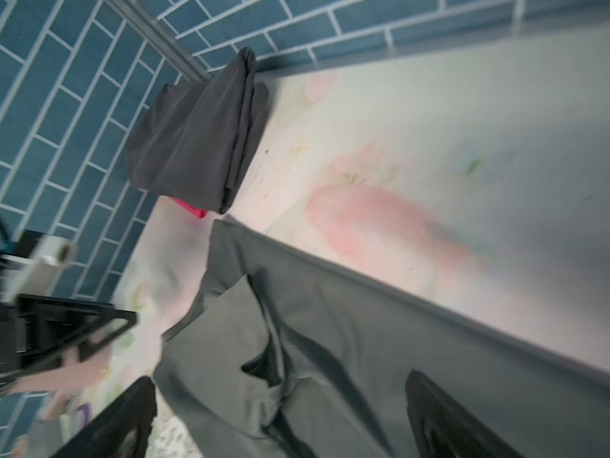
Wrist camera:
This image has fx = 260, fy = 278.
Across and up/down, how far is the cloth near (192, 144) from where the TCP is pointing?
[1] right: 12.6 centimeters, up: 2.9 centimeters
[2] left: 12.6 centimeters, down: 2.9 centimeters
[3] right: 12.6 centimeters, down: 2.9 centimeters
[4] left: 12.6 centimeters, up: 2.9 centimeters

4

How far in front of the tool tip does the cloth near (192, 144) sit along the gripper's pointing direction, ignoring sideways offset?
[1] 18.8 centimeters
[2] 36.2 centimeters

2

